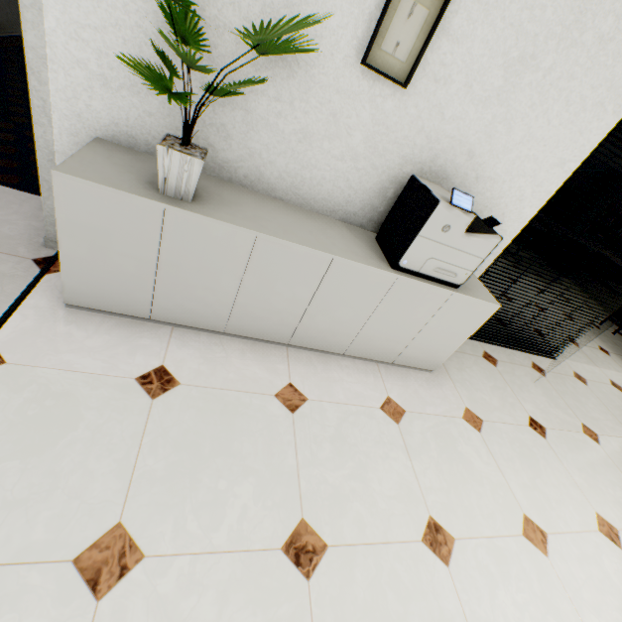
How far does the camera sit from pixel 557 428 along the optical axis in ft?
9.30

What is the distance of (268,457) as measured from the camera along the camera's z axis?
63.5 inches

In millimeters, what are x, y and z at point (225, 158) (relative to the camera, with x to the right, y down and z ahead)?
(-489, -877, 1815)

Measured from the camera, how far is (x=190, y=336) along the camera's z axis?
1.97 metres

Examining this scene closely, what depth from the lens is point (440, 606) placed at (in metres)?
1.43

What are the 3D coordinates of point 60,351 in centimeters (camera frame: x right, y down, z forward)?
(-125, 20, 159)

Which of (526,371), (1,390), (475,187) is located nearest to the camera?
(1,390)

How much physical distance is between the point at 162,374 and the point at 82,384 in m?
0.35

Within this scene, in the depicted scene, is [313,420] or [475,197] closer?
[313,420]

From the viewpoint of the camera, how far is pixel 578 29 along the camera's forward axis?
1.61 m

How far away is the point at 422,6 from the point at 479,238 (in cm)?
116

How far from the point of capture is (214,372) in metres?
1.85

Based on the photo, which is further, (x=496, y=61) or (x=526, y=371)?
(x=526, y=371)

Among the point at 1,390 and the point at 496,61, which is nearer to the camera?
the point at 1,390

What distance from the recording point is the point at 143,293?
69.1 inches

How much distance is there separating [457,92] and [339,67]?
2.23ft

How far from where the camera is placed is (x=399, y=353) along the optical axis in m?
2.42

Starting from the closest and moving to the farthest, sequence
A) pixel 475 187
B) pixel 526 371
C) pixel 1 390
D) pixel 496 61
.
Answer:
1. pixel 1 390
2. pixel 496 61
3. pixel 475 187
4. pixel 526 371

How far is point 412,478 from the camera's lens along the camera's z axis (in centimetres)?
186

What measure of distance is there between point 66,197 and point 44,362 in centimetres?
78

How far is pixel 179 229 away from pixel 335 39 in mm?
1190

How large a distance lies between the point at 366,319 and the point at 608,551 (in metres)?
2.14

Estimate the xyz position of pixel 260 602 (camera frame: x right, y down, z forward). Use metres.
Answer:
(-0.19, 1.10, 1.20)
